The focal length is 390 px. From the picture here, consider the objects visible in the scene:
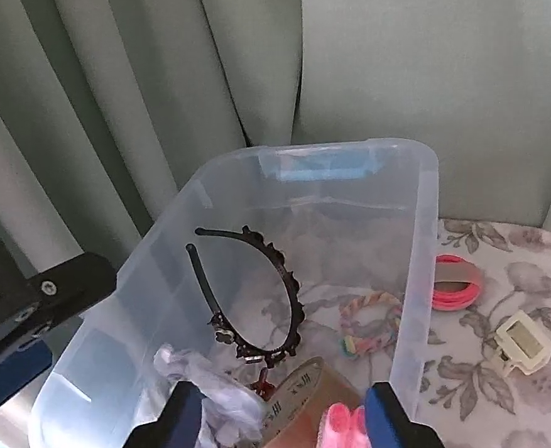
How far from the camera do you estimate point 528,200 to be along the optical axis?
366 mm

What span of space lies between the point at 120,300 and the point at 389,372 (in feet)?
0.78

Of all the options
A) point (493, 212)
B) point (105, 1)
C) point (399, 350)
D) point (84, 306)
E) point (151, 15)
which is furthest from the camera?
point (493, 212)

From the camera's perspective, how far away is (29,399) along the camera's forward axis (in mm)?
238

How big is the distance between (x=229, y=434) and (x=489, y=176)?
35.3 centimetres

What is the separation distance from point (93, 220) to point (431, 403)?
331 millimetres

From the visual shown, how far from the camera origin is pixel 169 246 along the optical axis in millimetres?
306

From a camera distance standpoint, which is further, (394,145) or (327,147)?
(327,147)

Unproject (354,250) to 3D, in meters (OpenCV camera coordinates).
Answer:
(0.080, 0.026, 0.387)

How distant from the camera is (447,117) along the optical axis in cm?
33.4

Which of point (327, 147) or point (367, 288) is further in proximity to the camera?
point (367, 288)

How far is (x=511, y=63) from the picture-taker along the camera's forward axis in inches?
10.91

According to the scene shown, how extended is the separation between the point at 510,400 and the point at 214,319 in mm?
261

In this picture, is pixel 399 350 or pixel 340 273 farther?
pixel 340 273

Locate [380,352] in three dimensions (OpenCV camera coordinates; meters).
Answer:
(0.099, 0.118, 0.337)

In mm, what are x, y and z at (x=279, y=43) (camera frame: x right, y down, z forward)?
(4, -177, 348)

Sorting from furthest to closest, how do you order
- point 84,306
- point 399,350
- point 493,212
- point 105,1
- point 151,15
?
1. point 493,212
2. point 151,15
3. point 105,1
4. point 399,350
5. point 84,306

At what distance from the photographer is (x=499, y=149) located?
34.1cm

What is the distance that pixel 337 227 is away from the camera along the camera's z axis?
14.76 inches

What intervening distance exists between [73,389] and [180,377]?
73 mm

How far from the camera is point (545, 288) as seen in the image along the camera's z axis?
331 mm

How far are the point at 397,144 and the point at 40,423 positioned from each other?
0.32m

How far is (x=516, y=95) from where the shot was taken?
29.6 centimetres
